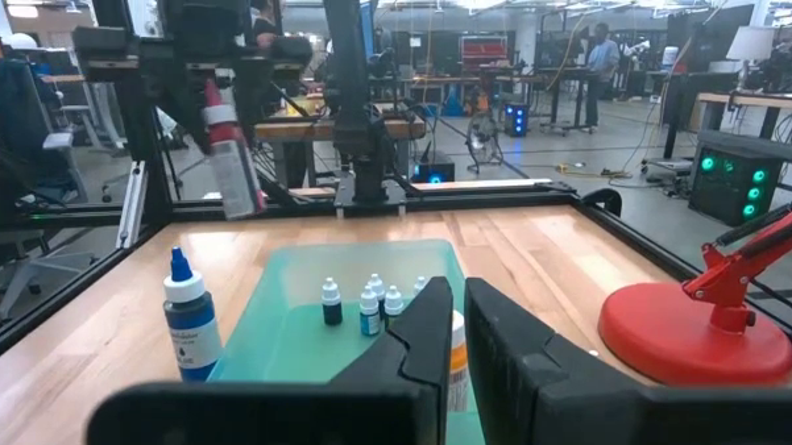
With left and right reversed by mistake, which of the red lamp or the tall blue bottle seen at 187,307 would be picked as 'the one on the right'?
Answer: the tall blue bottle
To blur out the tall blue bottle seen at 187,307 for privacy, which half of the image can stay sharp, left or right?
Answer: right
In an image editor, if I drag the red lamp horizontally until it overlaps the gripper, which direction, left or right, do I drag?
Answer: left
